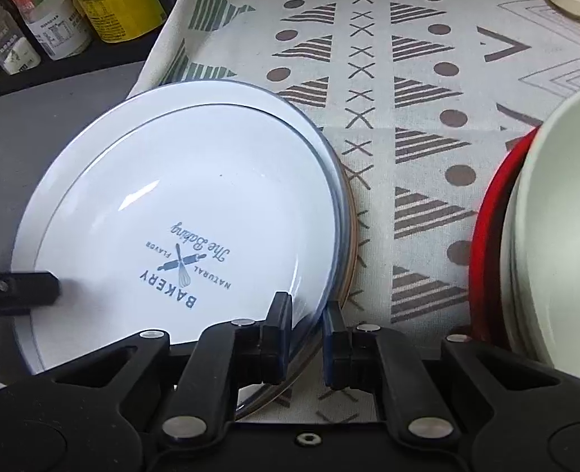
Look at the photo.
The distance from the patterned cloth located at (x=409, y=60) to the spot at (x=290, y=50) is 9.1 cm.
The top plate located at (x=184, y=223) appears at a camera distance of 20.4 cm.
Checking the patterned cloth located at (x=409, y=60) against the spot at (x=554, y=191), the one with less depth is the spot at (x=554, y=191).
